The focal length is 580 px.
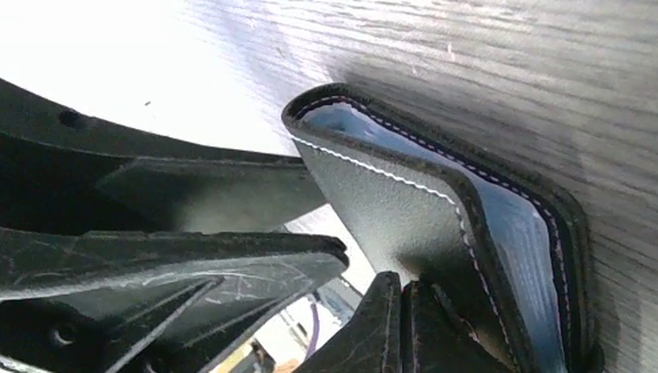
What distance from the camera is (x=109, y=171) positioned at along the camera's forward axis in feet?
0.596

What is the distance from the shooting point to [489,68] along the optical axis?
70 mm

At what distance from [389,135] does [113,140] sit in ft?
0.342

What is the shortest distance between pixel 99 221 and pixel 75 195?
12mm

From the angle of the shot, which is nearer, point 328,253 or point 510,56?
point 510,56

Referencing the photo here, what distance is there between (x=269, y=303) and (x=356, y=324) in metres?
0.078

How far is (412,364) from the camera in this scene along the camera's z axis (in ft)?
0.276

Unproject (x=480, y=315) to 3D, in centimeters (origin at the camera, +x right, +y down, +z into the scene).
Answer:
(2.8, 2.4, 10.3)

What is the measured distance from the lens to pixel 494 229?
9.1 centimetres

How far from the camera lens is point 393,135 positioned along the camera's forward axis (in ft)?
0.358

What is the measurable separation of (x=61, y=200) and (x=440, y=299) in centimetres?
13.0

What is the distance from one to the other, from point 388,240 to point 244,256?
0.046 meters

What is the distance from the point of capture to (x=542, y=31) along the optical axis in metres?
0.057

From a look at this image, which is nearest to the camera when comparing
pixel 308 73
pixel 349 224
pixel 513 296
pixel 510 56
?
pixel 510 56

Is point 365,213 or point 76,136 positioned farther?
point 76,136

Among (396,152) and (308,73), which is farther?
(308,73)

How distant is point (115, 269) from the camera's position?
0.155m

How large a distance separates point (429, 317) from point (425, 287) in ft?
0.062

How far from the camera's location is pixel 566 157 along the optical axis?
6.8 centimetres

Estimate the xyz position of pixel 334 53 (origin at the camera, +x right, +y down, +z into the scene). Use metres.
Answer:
(0.002, -0.025, 0.112)

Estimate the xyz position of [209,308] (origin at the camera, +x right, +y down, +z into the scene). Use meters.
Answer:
(-0.034, 0.036, 0.176)

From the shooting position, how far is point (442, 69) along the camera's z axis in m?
0.080

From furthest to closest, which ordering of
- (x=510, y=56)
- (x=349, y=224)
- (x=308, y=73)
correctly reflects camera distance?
1. (x=349, y=224)
2. (x=308, y=73)
3. (x=510, y=56)
